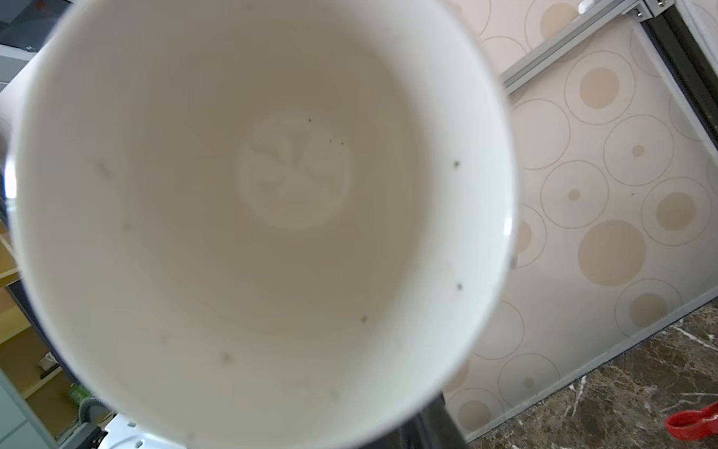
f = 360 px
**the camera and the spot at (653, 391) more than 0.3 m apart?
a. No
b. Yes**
b

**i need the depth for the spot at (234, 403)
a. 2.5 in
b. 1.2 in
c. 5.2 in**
a

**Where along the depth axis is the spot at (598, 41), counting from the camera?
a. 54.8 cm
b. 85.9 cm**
a

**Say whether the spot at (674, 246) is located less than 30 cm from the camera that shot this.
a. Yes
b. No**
b

